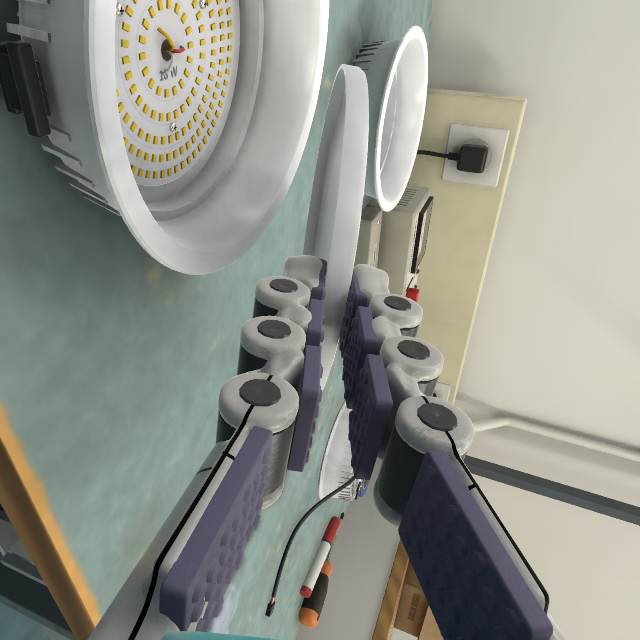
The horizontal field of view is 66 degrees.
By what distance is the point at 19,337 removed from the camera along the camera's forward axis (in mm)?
180

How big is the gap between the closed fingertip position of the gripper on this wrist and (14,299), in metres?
0.11

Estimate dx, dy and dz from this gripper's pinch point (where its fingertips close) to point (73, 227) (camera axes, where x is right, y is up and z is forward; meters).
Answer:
(-0.099, 0.035, 0.042)

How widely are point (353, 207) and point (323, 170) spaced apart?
0.12 metres

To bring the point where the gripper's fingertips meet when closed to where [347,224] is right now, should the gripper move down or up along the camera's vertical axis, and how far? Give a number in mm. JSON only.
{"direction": "up", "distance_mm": 26}

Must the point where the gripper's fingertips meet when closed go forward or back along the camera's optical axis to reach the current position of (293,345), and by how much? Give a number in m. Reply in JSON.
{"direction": "back", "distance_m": 0.041}

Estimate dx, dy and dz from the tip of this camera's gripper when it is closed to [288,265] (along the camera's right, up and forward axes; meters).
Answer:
(-0.013, 0.016, 0.001)

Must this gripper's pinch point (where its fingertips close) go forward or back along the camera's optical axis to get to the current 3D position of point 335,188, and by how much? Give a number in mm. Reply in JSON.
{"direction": "forward", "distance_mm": 61}

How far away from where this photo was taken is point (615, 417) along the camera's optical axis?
3.154ft

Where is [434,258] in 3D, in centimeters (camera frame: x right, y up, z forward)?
(19.5, 10.5, 84.1)

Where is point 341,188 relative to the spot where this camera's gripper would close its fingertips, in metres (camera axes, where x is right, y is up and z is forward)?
(0.002, 0.036, -0.010)

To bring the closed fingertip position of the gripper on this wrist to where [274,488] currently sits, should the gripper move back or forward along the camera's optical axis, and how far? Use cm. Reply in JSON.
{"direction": "back", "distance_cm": 5.3}

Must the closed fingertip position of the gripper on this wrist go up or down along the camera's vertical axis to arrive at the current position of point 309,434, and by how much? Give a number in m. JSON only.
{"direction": "down", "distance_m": 0.025}

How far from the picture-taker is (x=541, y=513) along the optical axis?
45.90 inches

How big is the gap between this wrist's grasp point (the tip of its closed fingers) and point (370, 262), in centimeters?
44.2

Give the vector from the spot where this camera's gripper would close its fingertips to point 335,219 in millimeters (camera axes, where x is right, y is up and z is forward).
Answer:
(1, 27, -10)

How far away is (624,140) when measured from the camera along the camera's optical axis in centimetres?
72.0

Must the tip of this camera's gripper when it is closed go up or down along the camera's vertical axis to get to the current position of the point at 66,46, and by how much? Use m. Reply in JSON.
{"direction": "up", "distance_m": 0.073}

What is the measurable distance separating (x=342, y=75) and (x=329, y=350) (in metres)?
0.11

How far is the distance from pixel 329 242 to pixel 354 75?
0.07 meters
